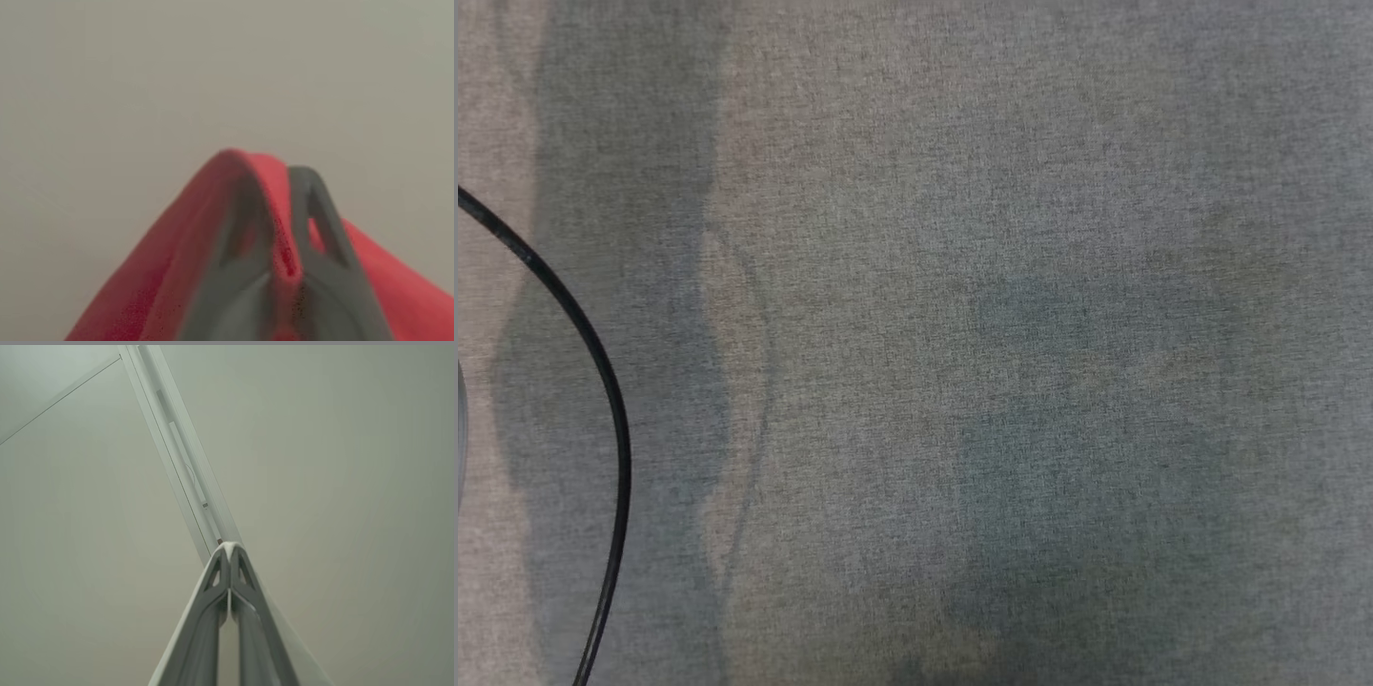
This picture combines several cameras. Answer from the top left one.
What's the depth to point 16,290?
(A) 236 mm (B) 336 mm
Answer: B
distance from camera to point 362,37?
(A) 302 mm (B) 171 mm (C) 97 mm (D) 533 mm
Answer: A
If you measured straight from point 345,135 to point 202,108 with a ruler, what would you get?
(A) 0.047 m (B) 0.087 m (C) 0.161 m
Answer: B
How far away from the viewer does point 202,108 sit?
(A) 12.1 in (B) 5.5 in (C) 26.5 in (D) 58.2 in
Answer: A
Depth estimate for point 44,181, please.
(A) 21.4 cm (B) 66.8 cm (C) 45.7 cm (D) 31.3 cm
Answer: D
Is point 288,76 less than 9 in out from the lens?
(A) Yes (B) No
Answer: B
